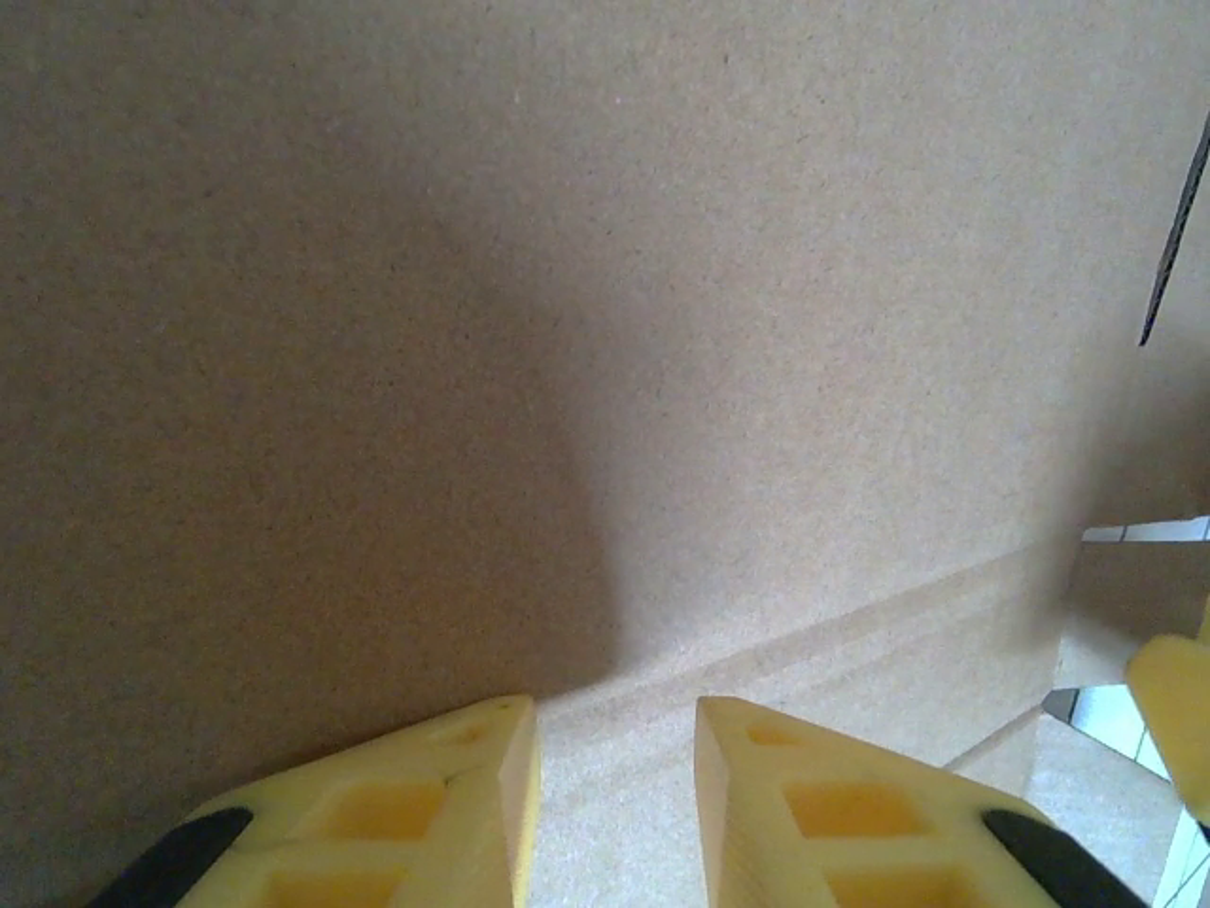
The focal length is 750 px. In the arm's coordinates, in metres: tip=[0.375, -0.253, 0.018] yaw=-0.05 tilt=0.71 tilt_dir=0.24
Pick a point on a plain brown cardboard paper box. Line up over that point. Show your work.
Plain brown cardboard paper box: at (611, 360)
Going straight down, the gripper lands at: (581, 707)
Offset right in the image ≈ 0.005 m
Offset up in the image ≈ 0.045 m
Image right, in the arm's axes = (cos(yaw), sin(yaw)) = (cos(-0.05), sin(-0.05)) = (0.999, -0.050)
Image up, in the arm's axes = (-sin(yaw), cos(yaw)) = (0.050, 0.999)
Move = offset right · image right + offset up · image up = 0.005 · (0.999, -0.050) + 0.045 · (0.050, 0.999) = (0.007, 0.045) m
New position = tip + move = (0.375, -0.253) + (0.007, 0.045) = (0.382, -0.208) m
Length of the move = √(0.007² + 0.045²) = 0.046 m
Already lined up (within 0.02 m)? 0.046 ≥ 0.02, so no
